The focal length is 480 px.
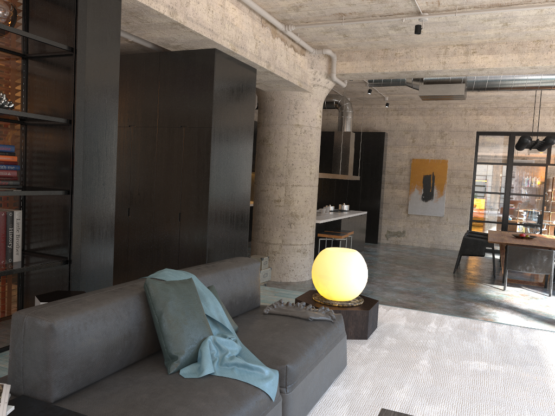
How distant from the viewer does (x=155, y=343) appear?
87.3 inches

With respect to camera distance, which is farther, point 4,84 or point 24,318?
point 4,84

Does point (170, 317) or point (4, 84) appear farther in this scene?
point (4, 84)

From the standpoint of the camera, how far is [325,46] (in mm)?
7208

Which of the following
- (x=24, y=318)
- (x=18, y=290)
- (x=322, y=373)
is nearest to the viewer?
(x=24, y=318)

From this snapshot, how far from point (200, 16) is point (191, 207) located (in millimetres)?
1994

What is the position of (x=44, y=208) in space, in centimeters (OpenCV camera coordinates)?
(-180, 0, 372)

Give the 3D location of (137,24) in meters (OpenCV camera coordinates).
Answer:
(-1.30, -1.70, 4.47)

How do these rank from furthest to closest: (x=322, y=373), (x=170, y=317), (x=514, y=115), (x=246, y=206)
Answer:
(x=514, y=115) → (x=246, y=206) → (x=322, y=373) → (x=170, y=317)

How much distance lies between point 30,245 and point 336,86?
848cm

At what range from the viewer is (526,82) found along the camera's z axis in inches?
280

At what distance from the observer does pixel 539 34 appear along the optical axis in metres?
6.12

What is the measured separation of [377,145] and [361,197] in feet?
4.85

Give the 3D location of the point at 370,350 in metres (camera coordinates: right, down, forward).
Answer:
(0.67, 1.03, 3.49)

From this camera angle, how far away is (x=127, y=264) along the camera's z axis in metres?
5.76

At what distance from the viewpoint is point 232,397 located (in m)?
1.88

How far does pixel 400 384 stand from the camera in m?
2.92

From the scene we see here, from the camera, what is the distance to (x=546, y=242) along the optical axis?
865cm

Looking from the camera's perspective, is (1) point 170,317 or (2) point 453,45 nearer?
(1) point 170,317

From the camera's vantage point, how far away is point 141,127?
5601mm

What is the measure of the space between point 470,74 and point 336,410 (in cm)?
596

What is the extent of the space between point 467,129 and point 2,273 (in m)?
11.7

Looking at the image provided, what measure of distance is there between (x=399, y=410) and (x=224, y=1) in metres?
4.21
